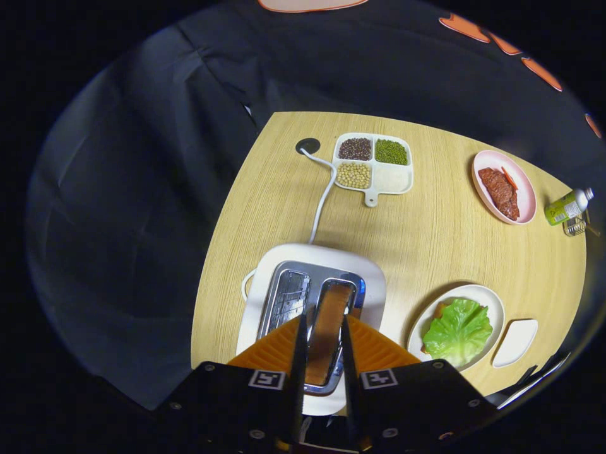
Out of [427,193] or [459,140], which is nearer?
[427,193]

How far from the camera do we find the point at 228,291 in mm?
376

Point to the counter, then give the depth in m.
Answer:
[439,239], 0.319 m

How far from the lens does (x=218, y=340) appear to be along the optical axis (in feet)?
1.117

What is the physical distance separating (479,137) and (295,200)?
617 mm

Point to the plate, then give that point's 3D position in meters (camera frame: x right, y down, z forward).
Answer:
[486,299], at (0.325, 0.148, 0.238)

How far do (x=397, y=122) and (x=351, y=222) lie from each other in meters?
0.358

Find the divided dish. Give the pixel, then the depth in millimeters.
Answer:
[374, 165], 382 millimeters

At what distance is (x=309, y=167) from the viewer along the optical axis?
1.440 feet

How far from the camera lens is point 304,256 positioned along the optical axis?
0.192 metres

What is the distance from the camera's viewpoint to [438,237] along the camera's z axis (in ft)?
1.053

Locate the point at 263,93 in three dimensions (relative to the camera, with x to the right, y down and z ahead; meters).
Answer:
(-0.176, -0.615, 0.657)

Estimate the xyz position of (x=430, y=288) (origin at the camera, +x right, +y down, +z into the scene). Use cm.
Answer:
(21.6, 12.1, 29.2)

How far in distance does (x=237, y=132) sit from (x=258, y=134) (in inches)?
4.00

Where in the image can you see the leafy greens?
[457,331]

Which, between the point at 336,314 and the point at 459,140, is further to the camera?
the point at 459,140

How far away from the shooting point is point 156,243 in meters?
0.628

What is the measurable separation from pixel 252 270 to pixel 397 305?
27.3 cm

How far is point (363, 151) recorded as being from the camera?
403 millimetres

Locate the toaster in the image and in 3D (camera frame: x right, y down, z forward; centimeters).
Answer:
(319,277), at (1.4, 5.3, 18.1)

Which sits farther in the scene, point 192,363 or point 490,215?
point 192,363

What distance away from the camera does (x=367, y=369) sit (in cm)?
7.0
